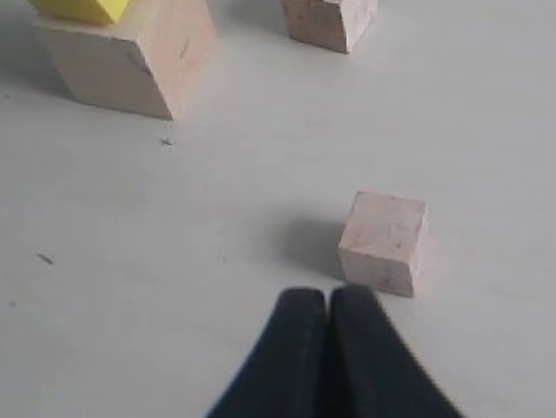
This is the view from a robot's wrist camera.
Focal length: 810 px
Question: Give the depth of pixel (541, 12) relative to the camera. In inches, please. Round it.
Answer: 21 in

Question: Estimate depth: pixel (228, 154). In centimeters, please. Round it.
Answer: 53 cm

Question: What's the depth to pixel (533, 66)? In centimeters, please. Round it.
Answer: 52 cm

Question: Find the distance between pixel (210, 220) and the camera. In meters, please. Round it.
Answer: 0.51 m

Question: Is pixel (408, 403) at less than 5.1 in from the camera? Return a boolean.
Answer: True

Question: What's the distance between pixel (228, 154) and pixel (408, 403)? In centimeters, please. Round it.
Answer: 45 cm

